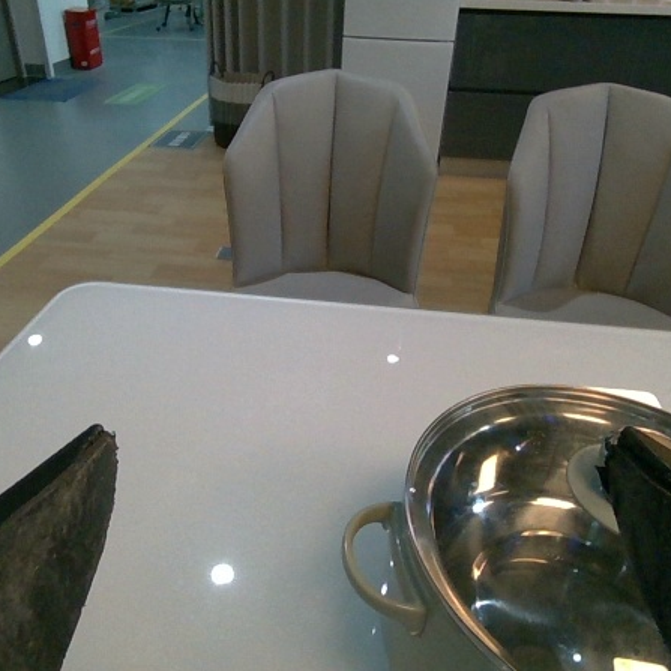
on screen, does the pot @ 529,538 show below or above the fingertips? The pot @ 529,538 appears below the fingertips in the camera image.
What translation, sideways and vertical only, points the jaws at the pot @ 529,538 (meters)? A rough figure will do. The move is 0.16 m right and 0.29 m down.
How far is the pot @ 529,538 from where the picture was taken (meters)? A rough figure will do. Depth: 0.44 m.
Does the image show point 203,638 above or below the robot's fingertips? In the image, point 203,638 is below the robot's fingertips.
